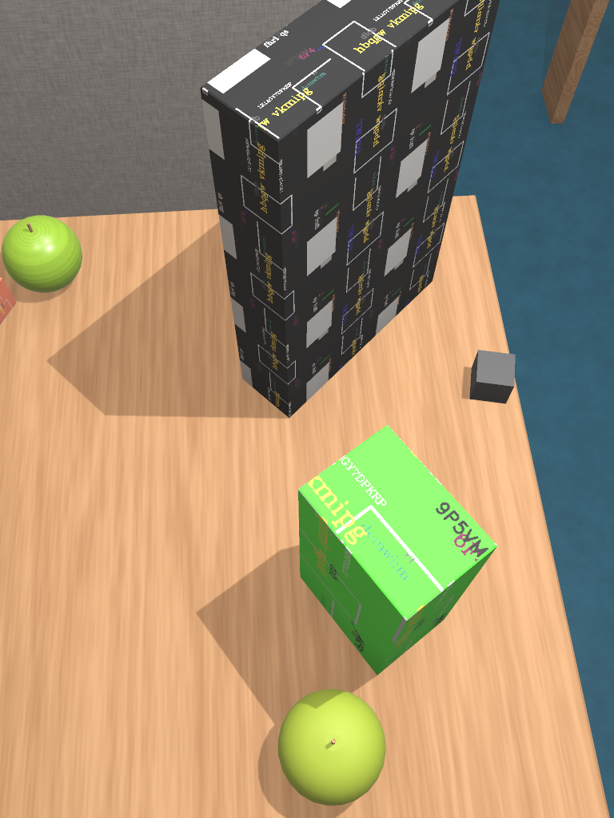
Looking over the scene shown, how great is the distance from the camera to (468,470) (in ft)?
2.054

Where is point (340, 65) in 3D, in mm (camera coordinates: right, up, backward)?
(17, 174, -402)

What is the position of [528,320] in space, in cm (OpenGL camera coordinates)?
(50.7, 20.2, -181.6)

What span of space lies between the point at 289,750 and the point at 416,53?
410 millimetres

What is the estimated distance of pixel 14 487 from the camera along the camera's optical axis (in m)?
0.619

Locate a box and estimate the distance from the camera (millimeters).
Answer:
[339, 176], 449 millimeters

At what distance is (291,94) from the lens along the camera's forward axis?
39.2 centimetres

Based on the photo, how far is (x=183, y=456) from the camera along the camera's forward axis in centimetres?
63.1

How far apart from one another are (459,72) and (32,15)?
67.9 cm

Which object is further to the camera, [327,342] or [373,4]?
[327,342]

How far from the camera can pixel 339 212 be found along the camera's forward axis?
478 millimetres

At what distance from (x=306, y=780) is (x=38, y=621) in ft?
0.742

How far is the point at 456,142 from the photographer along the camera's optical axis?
548 mm

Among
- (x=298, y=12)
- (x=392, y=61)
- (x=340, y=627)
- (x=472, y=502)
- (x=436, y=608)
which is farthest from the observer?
(x=298, y=12)

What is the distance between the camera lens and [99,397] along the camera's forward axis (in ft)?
2.149

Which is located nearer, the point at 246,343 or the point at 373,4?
the point at 373,4

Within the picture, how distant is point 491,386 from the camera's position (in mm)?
631

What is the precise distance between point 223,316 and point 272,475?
6.12 inches
